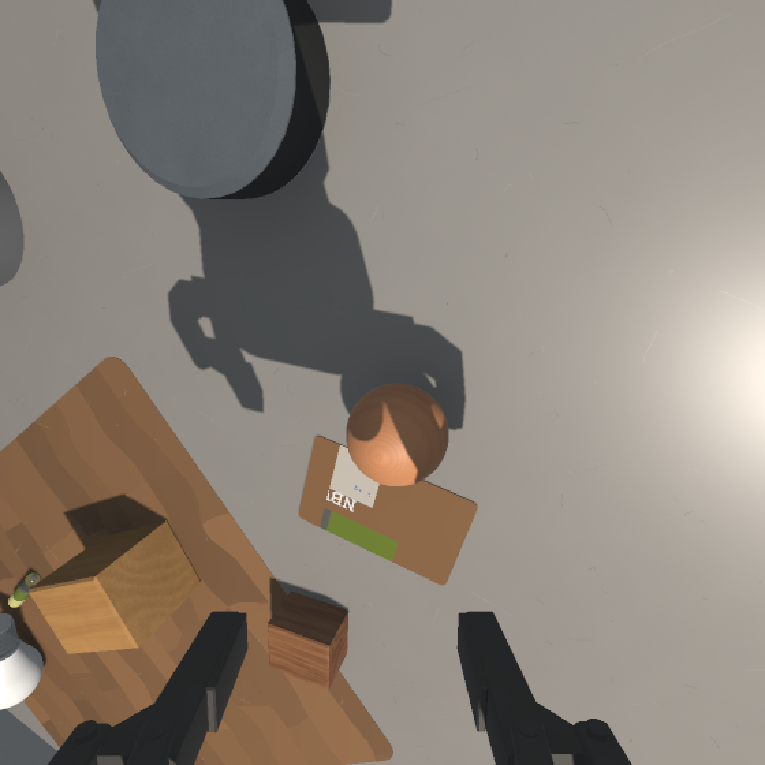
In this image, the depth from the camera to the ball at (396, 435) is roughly 7.2 in.
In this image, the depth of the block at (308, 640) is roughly 10.2 in.
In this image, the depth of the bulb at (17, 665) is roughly 15.5 in.
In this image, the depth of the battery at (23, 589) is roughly 14.8 in.
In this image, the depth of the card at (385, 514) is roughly 9.7 in.
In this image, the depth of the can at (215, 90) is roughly 6.7 in.
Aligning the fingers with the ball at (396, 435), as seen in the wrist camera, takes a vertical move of 2.0 in up.
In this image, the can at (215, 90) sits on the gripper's left.
